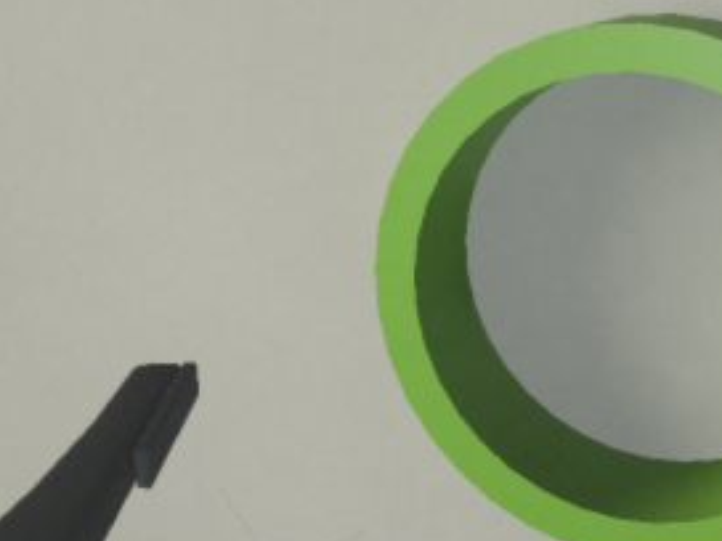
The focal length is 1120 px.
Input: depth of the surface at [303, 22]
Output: 21.9 cm
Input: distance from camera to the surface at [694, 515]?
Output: 18.6 cm
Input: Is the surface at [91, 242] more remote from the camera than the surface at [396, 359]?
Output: yes
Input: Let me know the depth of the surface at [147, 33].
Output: 23.7 cm
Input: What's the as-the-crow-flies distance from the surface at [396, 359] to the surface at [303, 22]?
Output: 6.9 cm
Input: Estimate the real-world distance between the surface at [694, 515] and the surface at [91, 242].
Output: 14.4 cm
